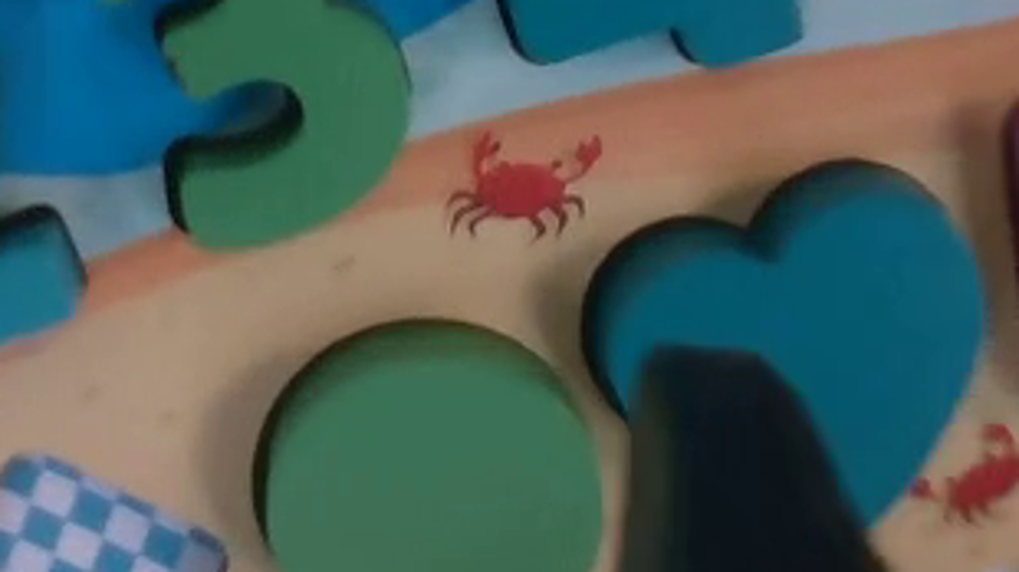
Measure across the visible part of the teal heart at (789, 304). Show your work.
Actual size ~ 3.5 cm
Edges: (635, 234), (967, 385)
Apparent size = sqrt((967 - 635)**2 + (385 - 234)**2) = 365 px
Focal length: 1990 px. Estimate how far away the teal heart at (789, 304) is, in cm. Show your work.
Depth = focal length * actual size / apparent size = 1990 * 3.5 / 365 = 19.1 cm
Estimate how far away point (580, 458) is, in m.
0.196
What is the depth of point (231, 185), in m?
0.185
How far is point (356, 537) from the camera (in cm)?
19.8
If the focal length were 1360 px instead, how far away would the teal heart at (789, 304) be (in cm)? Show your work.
Depth = focal length * actual size / apparent size = 1360 * 3.5 / 365 = 13.0 cm
